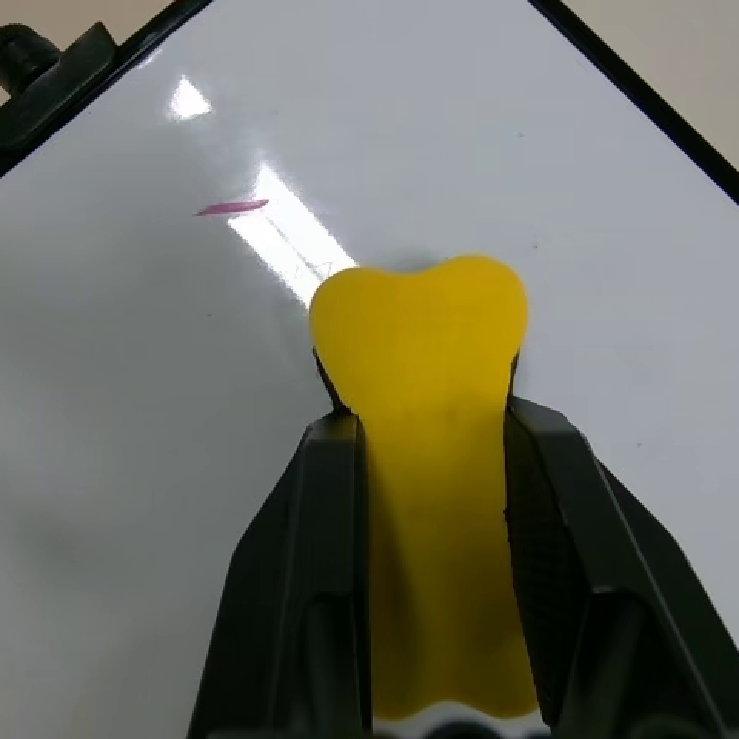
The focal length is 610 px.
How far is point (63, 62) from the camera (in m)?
0.12
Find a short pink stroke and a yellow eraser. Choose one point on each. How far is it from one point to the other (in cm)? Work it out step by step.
Short pink stroke: pixel (220, 208), depth ≈ 11.5 cm
Yellow eraser: pixel (416, 350), depth ≈ 9.6 cm
Difference in the image plane ≈ 4.5 cm
Depth difference = 11.5 − 9.6 = 1.9 cm
Straight-line distance = √(difference in the image plane² + depth difference²) = √(4.5² + 1.9²) = 4.9 cm
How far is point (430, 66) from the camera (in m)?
0.12
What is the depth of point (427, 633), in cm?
8.6
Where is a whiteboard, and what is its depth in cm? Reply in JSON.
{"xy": [718, 411], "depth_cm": 10.8}
